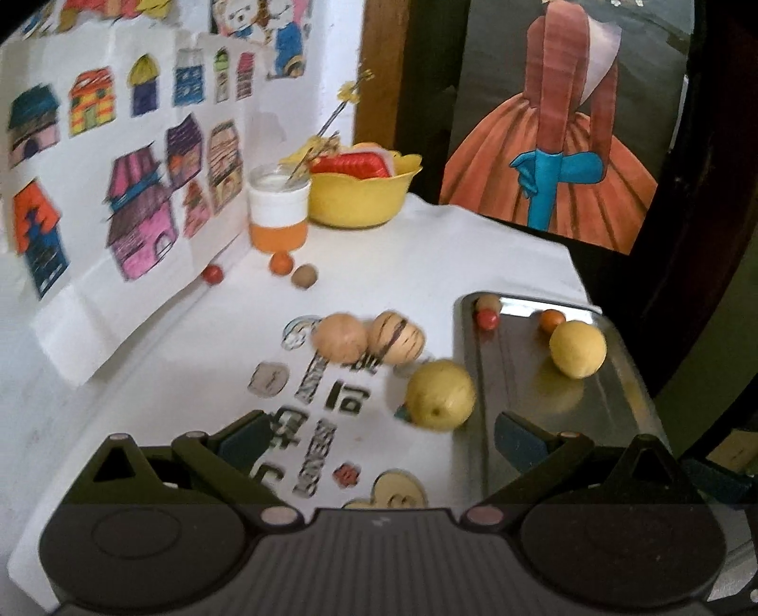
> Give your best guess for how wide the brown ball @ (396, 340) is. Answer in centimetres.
5.0
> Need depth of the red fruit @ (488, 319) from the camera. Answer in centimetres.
36.6
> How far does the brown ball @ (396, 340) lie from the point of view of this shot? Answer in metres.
0.294
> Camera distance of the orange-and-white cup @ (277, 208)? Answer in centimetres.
40.4
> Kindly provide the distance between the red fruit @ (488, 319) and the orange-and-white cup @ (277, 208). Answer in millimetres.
282
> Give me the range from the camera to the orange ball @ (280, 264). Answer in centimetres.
40.5
